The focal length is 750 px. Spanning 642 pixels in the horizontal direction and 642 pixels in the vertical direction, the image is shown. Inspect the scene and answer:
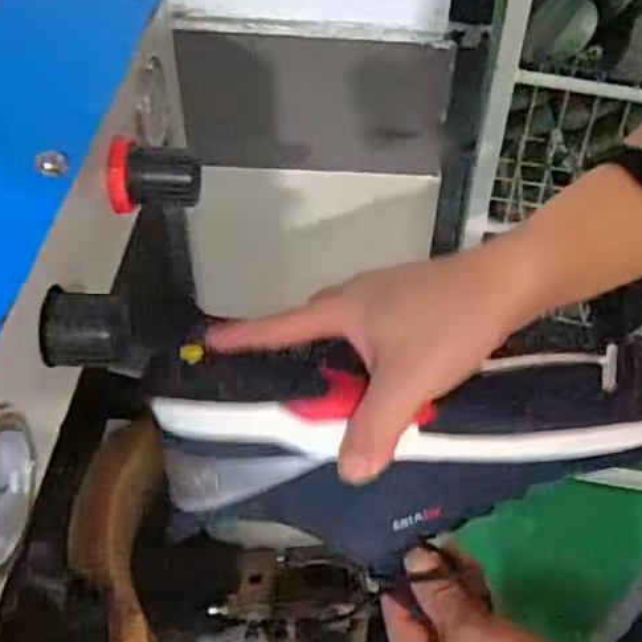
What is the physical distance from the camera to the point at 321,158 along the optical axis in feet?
3.465

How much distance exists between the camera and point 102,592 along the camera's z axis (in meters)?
0.433

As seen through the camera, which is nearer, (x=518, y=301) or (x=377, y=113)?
(x=518, y=301)

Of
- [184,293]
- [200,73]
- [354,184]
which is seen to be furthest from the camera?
[354,184]

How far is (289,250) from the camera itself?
1.152 m

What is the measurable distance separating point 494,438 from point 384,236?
2.560 feet

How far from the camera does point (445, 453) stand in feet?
1.310

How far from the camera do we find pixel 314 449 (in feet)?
1.345

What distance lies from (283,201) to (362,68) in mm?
240

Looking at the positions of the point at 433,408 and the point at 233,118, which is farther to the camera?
the point at 233,118

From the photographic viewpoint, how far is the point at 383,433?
39.2 centimetres

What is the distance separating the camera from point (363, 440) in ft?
1.294

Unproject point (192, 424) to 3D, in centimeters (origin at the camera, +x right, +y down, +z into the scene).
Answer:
(-6.8, 5.5, 41.4)

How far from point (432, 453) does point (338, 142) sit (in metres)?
0.713

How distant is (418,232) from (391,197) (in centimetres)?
7.7

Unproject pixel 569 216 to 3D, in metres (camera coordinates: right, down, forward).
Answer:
(0.135, -0.057, 0.395)

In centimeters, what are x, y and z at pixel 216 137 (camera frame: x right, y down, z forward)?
(-14.1, -25.0, 102.0)

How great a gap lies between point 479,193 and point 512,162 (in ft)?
0.944

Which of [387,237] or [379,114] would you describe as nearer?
[379,114]

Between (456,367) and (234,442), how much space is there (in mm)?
127

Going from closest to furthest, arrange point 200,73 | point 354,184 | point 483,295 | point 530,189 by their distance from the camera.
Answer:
point 483,295 < point 200,73 < point 354,184 < point 530,189

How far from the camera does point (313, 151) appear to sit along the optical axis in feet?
3.439

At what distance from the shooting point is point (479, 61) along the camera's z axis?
1.198 meters
